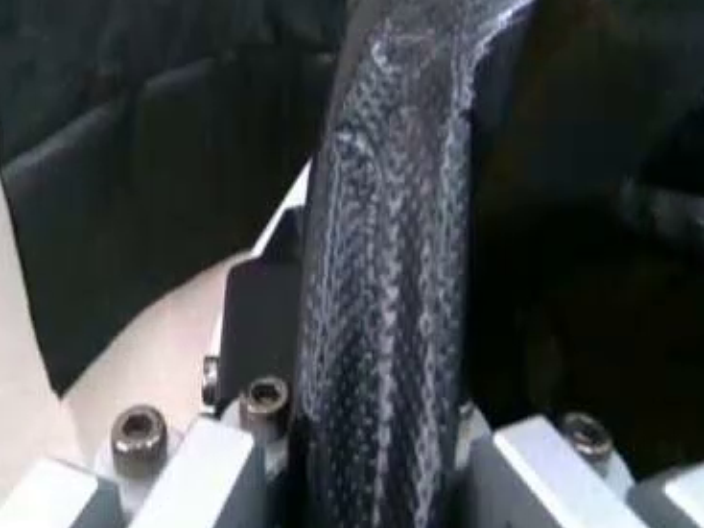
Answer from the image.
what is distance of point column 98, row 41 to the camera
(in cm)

Approximately 33.1 centimetres.

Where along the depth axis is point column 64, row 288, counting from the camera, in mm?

Approximately 341 millimetres.

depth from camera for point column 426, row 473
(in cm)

Approximately 8.8 centimetres.

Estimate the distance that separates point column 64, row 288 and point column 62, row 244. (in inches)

Approximately 0.8 inches.

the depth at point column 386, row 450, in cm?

Approximately 8.8 centimetres.

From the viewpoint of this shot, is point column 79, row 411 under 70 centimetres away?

Yes.

